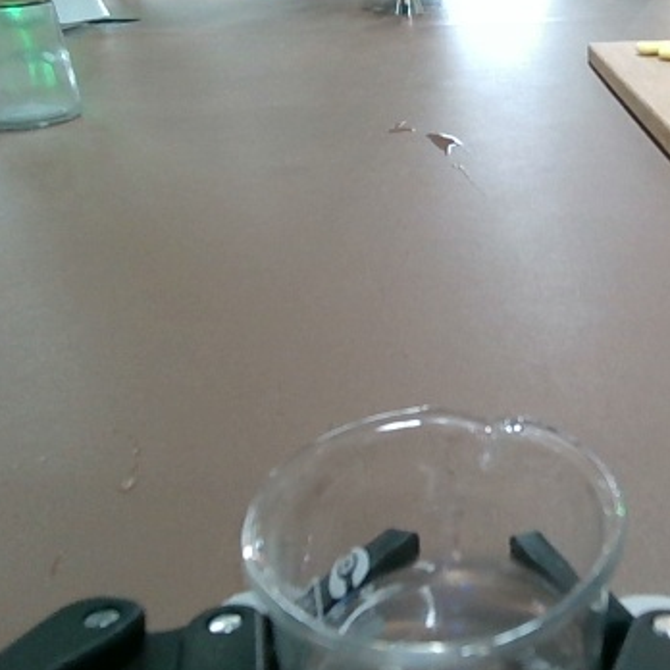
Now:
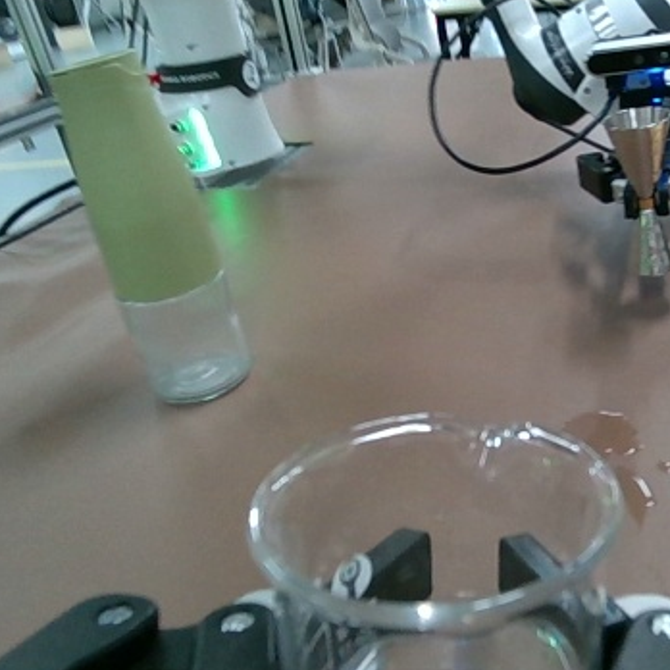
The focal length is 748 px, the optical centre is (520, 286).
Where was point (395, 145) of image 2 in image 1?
[228, 19]
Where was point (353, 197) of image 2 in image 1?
[184, 40]
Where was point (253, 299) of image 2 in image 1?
[81, 85]
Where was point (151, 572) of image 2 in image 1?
out of view
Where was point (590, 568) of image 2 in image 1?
moved
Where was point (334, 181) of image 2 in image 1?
[164, 34]
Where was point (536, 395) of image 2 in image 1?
[360, 111]
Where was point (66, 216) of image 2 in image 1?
out of view
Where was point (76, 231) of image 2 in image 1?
out of view
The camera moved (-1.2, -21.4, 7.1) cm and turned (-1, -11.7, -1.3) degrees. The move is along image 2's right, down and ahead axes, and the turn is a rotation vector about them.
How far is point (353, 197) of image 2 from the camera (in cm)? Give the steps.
In image 1: (184, 40)
Lens distortion: small
Without the rotation = (184, 40) rotated by (1, 11.7, 1.3) degrees = (358, 37)
Disparity in y = 37 - 197 = -160 px
Pixels from centre = 37 - 286 = -249 px
Depth = (focal length · move down - pixels from centre · move ahead) / disparity = (748 · (-21.4) - (-249) · 7.1) / (-160) = (-16007.2 - (-1767.9)) / (-160) = -14239.3 / (-160) = 89.0 cm
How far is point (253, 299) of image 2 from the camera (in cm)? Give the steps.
In image 1: (81, 85)
Lens distortion: small
Without the rotation = (81, 85) rotated by (1, 11.7, 1.3) degrees = (269, 82)
Disparity in y = 82 - 299 = -217 px
Pixels from centre = 82 - 286 = -204 px
Depth = (focal length · move down - pixels from centre · move ahead) / disparity = (748 · (-21.4) - (-204) · 7.1) / (-217) = (-16007.2 - (-1448.4)) / (-217) = -14558.8 / (-217) = 67.1 cm
